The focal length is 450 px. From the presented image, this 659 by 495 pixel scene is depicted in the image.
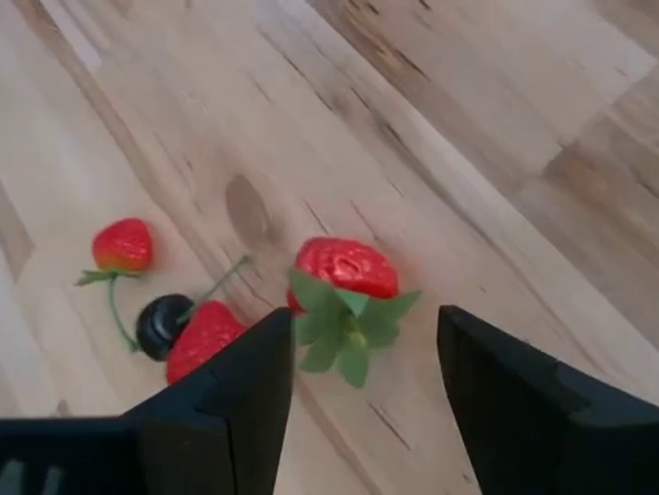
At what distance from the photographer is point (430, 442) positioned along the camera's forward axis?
5.15 inches

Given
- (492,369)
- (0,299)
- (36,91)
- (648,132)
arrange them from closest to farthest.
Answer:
(492,369)
(648,132)
(36,91)
(0,299)

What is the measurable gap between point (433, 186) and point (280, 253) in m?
0.06

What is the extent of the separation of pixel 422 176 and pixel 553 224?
3.7cm

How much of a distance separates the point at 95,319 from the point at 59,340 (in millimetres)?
35

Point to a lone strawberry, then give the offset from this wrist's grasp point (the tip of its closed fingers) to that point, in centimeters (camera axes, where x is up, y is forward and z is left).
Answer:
(342, 268), offset (1.4, 0.5, 0.7)

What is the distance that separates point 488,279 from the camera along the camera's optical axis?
121 millimetres

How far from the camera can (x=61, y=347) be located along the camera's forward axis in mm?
227

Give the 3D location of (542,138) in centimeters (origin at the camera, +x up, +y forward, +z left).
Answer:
(2.8, 11.2, -5.4)

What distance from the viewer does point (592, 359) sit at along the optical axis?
0.358 feet

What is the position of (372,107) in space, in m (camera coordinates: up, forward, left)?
(0.042, 0.135, -0.013)

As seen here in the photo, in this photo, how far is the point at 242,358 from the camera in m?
0.08

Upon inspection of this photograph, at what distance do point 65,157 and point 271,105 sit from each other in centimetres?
12.7

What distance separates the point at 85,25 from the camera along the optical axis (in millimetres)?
204

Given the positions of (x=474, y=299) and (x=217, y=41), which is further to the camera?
(x=217, y=41)

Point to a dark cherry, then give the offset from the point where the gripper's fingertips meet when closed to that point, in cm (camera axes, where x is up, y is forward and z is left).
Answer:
[164,323], offset (-0.9, 5.1, 7.0)

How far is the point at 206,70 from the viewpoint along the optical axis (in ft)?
0.55

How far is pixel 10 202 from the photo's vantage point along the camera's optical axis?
0.811 ft

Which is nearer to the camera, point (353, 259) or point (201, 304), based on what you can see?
point (353, 259)
